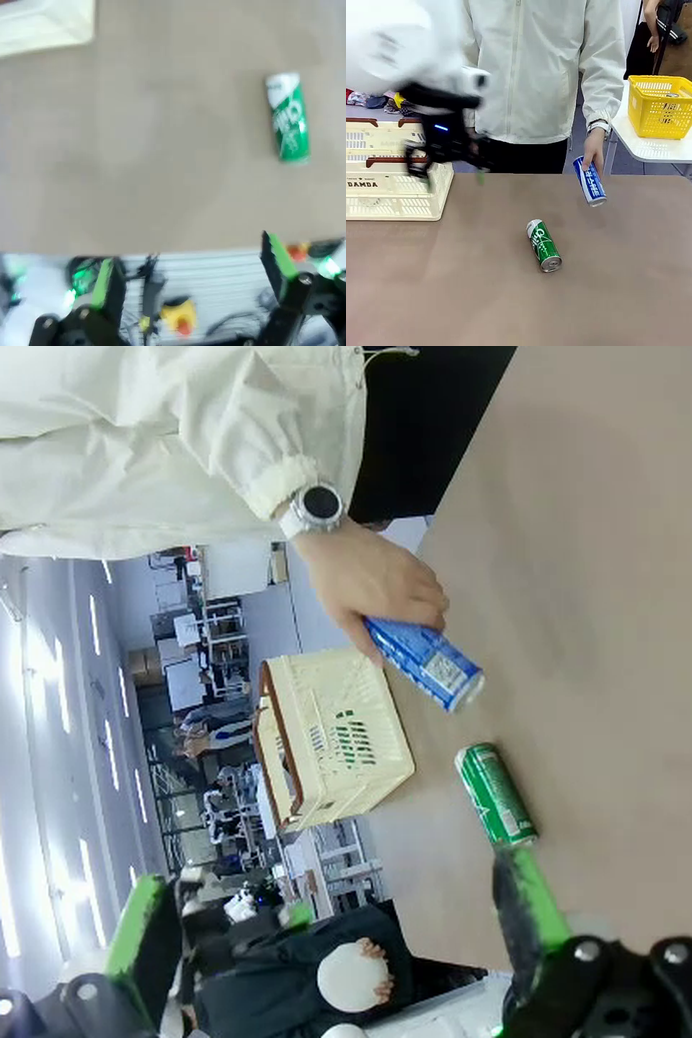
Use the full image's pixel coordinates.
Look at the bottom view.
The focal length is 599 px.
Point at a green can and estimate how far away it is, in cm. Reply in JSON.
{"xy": [497, 794], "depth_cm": 68.0}
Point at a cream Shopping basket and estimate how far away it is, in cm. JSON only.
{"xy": [338, 733], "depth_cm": 98.8}
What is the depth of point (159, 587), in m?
5.056
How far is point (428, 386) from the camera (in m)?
0.738
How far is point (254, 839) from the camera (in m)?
4.954
